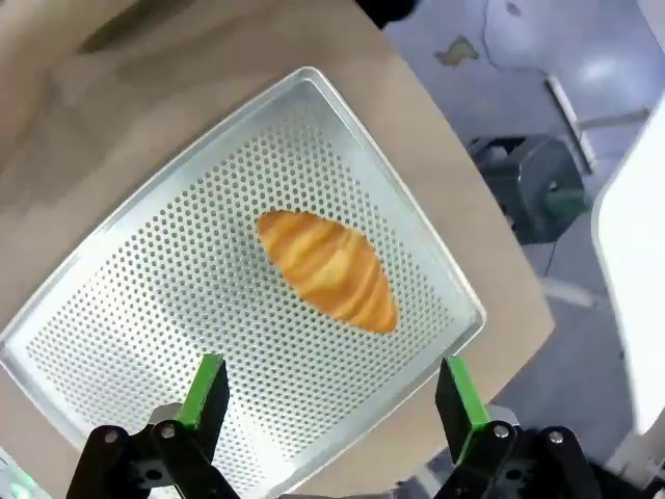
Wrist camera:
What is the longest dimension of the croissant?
11.5 centimetres.

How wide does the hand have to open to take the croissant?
6.4 centimetres.

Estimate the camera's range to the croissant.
27.8 centimetres.

